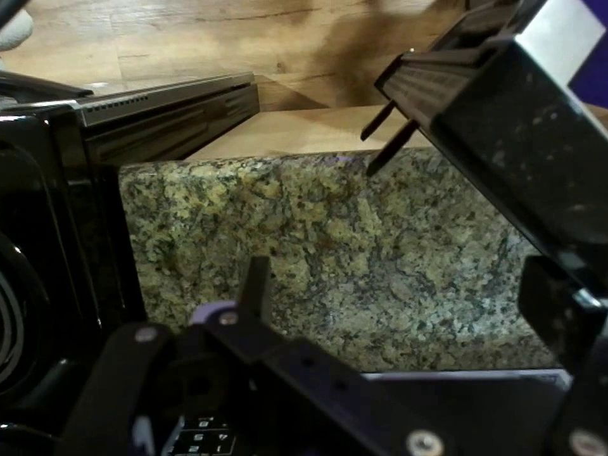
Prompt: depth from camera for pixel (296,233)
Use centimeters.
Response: Pixel (296,233) sits about 45.2 cm away.

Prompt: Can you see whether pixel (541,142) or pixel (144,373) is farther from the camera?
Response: The farther one is pixel (541,142).

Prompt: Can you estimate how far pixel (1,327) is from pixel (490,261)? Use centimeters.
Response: Just about 46.8 cm.

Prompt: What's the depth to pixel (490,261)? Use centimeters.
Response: Approximately 44.5 cm.

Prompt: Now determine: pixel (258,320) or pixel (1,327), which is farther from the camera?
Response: My answer is pixel (1,327).

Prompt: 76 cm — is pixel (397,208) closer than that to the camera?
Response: Yes.

